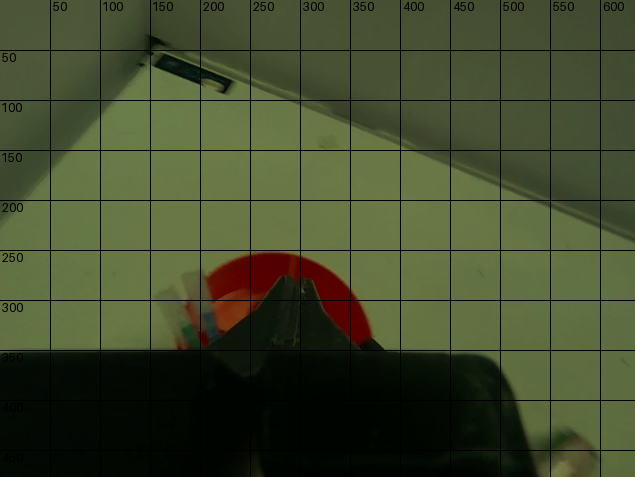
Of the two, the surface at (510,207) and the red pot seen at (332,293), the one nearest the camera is the red pot seen at (332,293).
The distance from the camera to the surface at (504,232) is 54 centimeters.
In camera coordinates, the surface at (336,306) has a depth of 33 centimeters.
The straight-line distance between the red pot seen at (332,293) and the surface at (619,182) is 52 centimeters.
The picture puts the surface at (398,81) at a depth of 54 centimeters.
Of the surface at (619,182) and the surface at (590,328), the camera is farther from the surface at (619,182).
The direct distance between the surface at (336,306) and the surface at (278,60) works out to 39 centimeters.
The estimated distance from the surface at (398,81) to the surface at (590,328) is 41 centimeters.
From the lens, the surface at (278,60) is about 56 centimeters away.
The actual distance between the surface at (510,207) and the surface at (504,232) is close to 5 centimeters.
